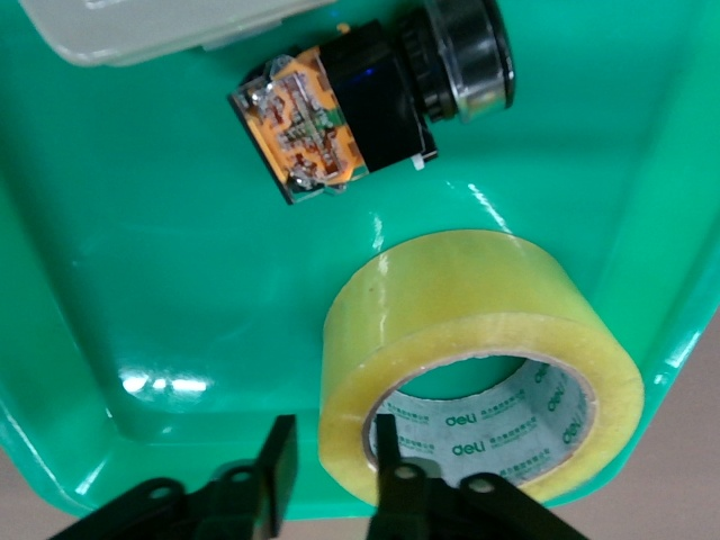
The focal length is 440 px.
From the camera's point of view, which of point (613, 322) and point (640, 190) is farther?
point (613, 322)

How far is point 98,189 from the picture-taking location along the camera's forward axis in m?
0.142

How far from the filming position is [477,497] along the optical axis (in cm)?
10.4

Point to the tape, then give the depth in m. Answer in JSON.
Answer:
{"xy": [473, 293], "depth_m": 0.133}

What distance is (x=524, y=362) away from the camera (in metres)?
0.200

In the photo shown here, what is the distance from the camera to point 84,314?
171 mm

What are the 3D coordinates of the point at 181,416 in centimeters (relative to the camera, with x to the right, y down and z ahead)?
(-8.7, 6.8, 20.8)

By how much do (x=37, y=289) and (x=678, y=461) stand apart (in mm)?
336

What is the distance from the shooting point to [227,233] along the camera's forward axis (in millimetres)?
154

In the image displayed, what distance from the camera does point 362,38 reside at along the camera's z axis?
3.98 inches

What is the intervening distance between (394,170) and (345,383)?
0.070m

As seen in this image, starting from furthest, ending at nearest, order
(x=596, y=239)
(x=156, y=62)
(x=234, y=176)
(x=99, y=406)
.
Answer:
(x=99, y=406)
(x=596, y=239)
(x=234, y=176)
(x=156, y=62)

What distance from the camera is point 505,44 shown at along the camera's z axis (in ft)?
0.325

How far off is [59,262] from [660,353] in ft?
0.739

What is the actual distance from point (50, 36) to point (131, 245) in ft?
0.288

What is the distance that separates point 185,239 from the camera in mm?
154

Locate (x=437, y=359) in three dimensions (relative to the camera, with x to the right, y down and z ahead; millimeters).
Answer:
(22, 25, 130)

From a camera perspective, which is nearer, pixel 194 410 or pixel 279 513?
pixel 279 513
